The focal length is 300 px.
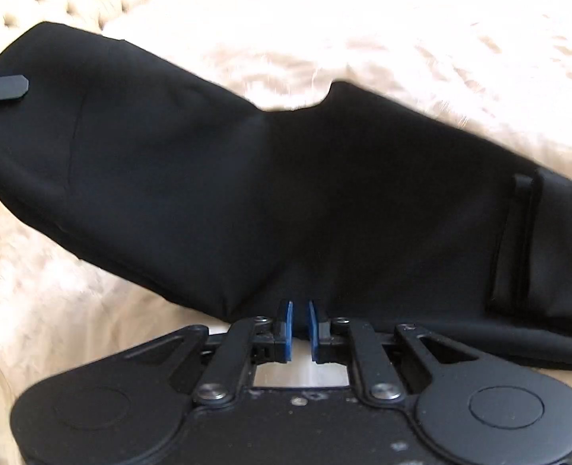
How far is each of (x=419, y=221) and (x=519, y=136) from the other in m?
0.121

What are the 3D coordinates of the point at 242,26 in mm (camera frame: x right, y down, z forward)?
(-82, -361, 421)

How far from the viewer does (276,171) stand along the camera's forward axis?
7.81 inches

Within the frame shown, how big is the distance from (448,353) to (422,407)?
0.097 feet

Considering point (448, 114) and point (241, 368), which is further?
point (448, 114)

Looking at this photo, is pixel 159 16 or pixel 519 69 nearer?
pixel 519 69

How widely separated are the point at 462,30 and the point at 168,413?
1.335ft

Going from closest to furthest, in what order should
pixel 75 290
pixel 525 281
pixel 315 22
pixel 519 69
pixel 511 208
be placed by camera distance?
pixel 525 281, pixel 511 208, pixel 519 69, pixel 75 290, pixel 315 22

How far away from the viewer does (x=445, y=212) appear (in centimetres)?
15.9

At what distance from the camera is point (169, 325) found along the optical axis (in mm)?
191

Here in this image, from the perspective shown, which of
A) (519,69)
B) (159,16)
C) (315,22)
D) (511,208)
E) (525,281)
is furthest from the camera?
(159,16)

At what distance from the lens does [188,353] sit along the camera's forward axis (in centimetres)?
7.3

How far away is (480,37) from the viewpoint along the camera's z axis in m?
0.225

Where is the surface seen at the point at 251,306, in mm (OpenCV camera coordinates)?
(-20, 41, 158)

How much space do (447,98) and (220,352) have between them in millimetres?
252

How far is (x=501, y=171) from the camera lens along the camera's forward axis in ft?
0.508

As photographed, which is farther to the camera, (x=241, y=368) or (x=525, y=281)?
(x=525, y=281)

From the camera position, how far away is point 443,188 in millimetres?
164

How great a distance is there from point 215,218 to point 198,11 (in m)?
0.732

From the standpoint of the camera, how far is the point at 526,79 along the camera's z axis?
183 millimetres

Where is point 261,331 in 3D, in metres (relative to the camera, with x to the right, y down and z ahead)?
(-0.008, 0.033, 0.096)

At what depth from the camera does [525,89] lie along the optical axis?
18.0 centimetres

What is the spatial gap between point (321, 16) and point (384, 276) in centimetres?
39.4
